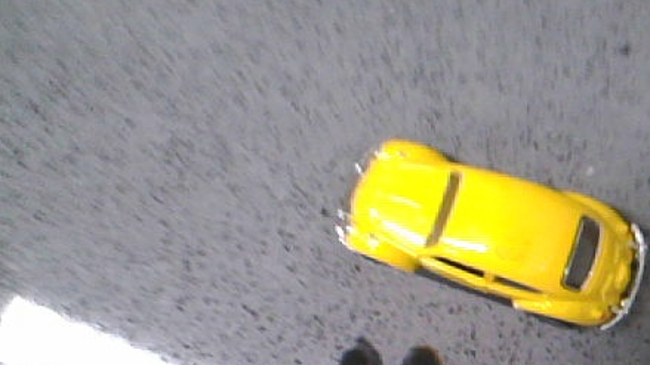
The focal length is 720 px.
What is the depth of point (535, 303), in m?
0.25
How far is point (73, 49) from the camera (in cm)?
32.5
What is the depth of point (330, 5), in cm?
31.5
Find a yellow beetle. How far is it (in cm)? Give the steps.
Position in the image: (545, 248)
Edge pixels: (352, 190), (641, 280)
Apparent size = √((641 - 352)² + (280 - 190)²) = 303 px
Real size ≈ 11.0 cm
Distance = focal length · real size / apparent size = 720 · 11.0 / 303 = 26.1 cm
